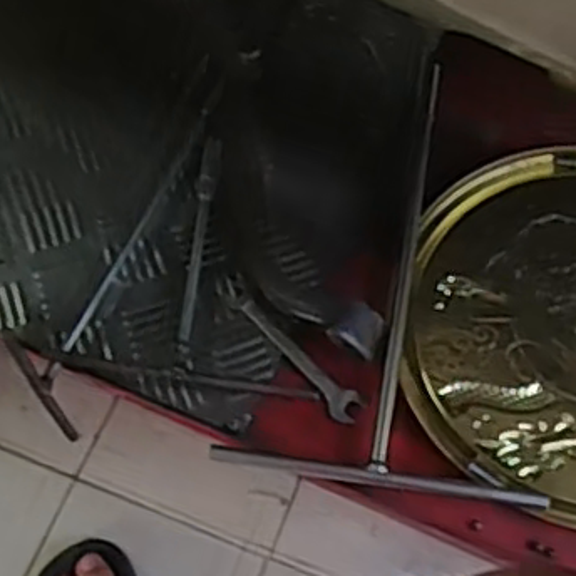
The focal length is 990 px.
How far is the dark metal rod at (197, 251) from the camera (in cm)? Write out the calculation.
Edges: (213, 137), (180, 364)
True span parallel to the image plane ≈ 15.5 cm
Span in the image = √((213 - 180)² + (364 - 137)²) = 229 px
Depth = focal length · true span / span in the image = 990 · 15.5 / 229 = 67.0 cm
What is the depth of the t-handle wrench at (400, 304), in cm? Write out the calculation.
Edges: (433, 64), (433, 493)
True span parallel to the image plane ≈ 28.3 cm
Span in the image = 493 - 64 = 429 px
Depth = focal length · true span / span in the image = 990 · 28.3 / 429 = 65.3 cm
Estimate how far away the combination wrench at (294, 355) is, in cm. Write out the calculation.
Edges: (219, 287), (354, 421)
True span parallel to the image plane ≈ 12.4 cm
Span in the image = √((354 - 219)² + (421 - 287)²) = 190 px
Depth = focal length · true span / span in the image = 990 · 12.4 / 190 = 64.6 cm
